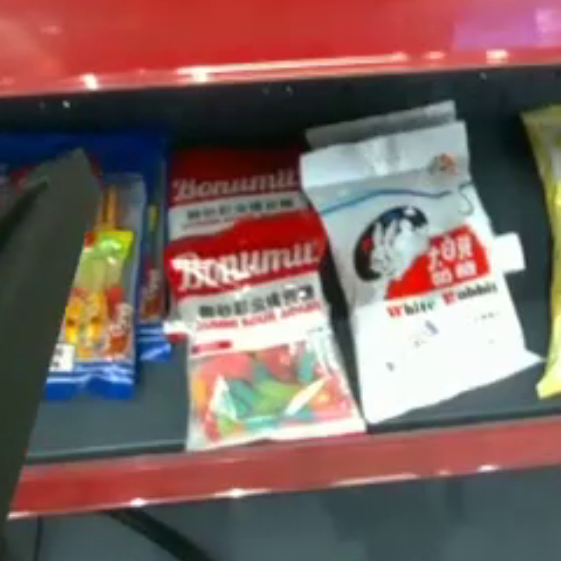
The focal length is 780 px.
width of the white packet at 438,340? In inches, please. 4.8in.
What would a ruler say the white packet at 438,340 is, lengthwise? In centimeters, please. 20.9cm.
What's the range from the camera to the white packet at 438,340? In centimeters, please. 57.1cm.
